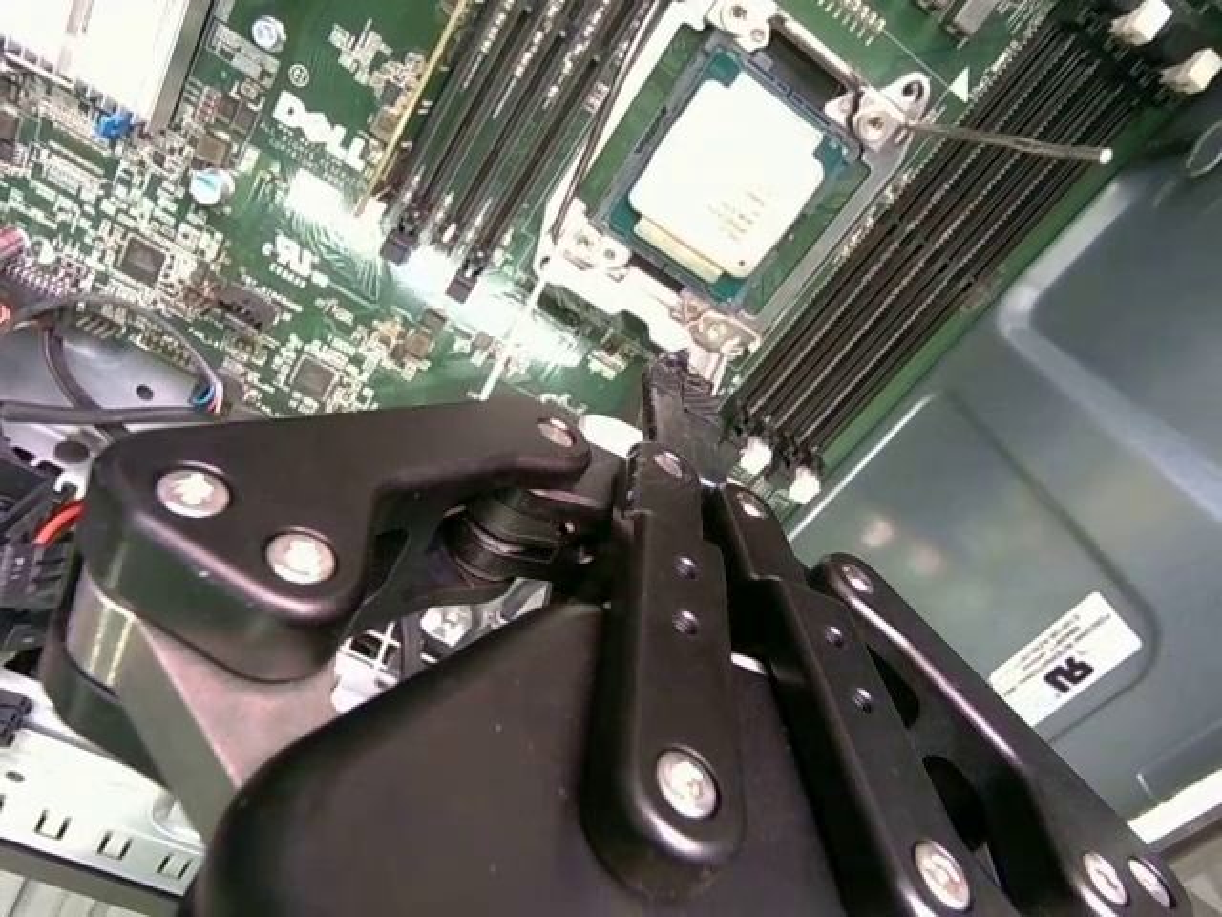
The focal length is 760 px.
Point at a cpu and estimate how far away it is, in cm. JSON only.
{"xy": [736, 174], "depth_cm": 20.4}
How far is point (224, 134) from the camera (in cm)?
20.6
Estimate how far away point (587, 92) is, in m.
0.200
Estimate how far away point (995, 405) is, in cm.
21.0
